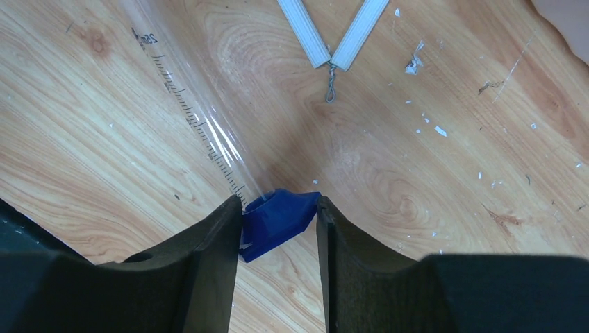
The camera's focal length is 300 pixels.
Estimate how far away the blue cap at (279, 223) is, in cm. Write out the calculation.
Physical size ≈ 2.3 cm
Edges: (266, 199), (288, 239)
Size in the image = √((288 − 266)² + (239 − 199)²) = 46 px
Depth = focal length × physical size / size in the image = 300 × 2.3 / 46 = 15.0 cm
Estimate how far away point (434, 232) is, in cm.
18.9
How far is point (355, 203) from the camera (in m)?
0.184
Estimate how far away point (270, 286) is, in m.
0.198
